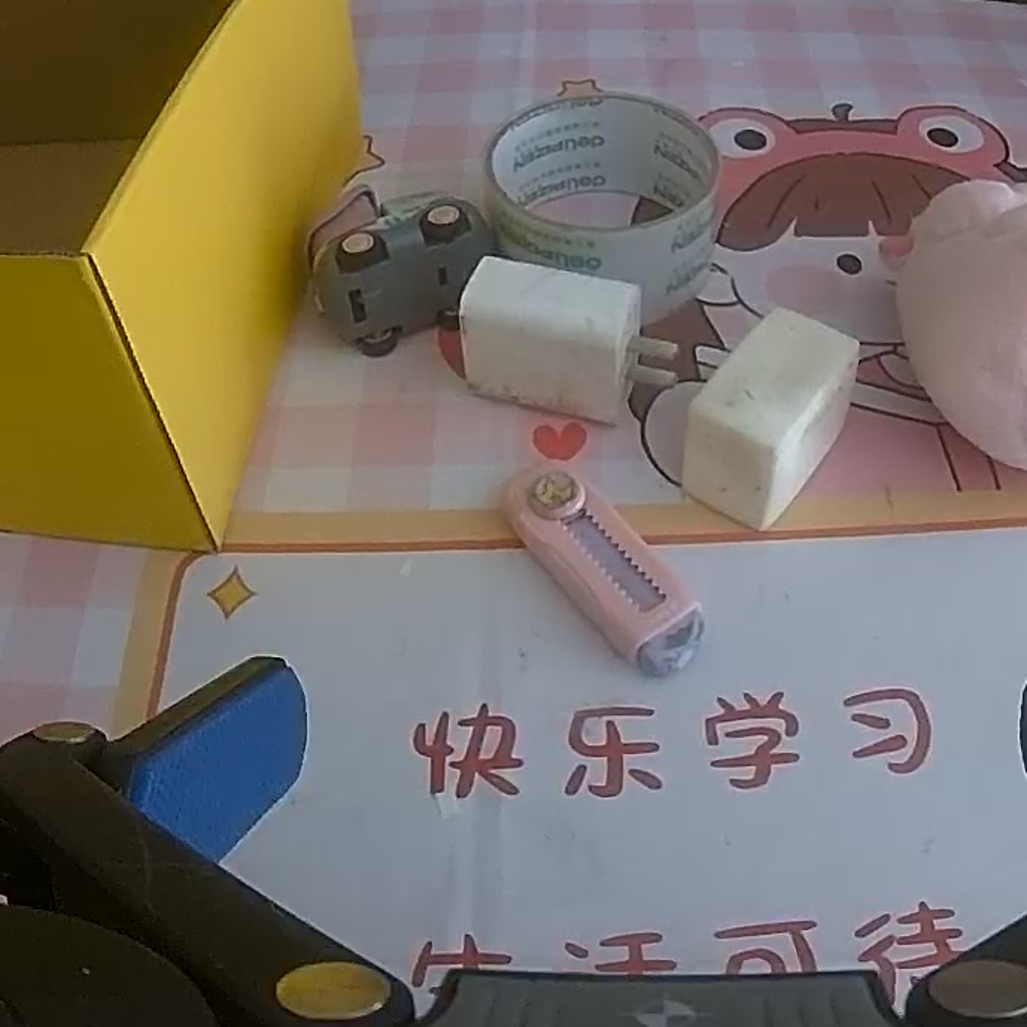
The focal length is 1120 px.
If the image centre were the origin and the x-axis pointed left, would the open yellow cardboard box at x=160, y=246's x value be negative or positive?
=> positive
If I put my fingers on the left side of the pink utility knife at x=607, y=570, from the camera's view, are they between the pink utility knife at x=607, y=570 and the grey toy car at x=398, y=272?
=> yes
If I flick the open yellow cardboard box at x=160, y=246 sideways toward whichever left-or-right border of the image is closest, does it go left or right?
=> left
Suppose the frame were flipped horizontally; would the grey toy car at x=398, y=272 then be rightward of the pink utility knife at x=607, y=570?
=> yes
